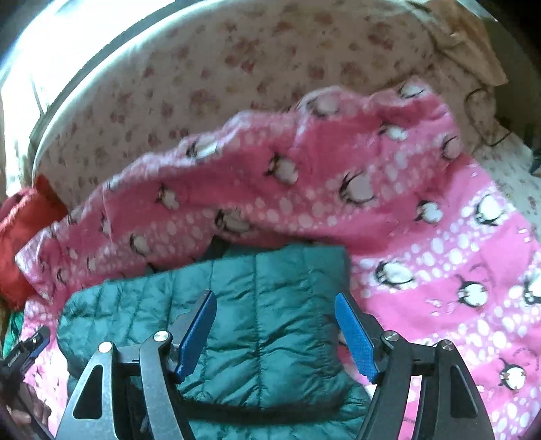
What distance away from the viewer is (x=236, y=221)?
30.7 cm

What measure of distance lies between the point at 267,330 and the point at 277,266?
0.226 feet

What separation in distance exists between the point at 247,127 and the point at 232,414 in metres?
0.326

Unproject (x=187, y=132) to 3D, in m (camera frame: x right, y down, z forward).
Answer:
(-0.137, -0.173, 0.287)

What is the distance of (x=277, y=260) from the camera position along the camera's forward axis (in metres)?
0.219

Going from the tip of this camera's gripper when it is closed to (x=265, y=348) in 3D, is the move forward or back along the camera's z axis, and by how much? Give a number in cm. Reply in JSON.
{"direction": "forward", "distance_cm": 2.5}

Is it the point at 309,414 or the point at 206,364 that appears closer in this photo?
the point at 309,414

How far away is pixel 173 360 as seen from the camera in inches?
2.44

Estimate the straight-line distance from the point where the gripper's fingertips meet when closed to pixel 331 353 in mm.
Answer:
77

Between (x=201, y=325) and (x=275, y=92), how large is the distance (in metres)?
0.332

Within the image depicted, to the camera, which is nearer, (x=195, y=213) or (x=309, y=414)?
(x=309, y=414)

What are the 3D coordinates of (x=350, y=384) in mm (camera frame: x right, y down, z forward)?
(65, 119, 133)

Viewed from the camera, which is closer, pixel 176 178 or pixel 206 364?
pixel 206 364

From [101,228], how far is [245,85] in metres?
0.399

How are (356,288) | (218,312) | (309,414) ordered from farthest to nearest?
(356,288) > (218,312) > (309,414)

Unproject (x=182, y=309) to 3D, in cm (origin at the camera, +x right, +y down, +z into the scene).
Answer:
(-9.2, 7.2, 19.2)

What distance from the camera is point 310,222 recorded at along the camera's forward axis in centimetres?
29.0

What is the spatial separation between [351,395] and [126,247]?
0.426m

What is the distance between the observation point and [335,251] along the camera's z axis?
0.227 meters

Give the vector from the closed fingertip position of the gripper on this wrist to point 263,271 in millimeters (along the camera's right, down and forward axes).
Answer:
(-10, -4, 81)

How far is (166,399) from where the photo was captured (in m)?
0.041

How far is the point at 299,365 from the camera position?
0.462ft

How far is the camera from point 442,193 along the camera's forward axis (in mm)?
241

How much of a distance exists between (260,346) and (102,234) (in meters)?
0.411

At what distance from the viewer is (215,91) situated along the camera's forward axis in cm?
26.6

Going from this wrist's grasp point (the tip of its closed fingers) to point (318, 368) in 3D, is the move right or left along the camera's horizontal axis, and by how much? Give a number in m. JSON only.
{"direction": "right", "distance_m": 0.035}

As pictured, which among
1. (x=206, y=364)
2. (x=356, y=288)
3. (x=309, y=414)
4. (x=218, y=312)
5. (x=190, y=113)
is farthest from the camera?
(x=190, y=113)
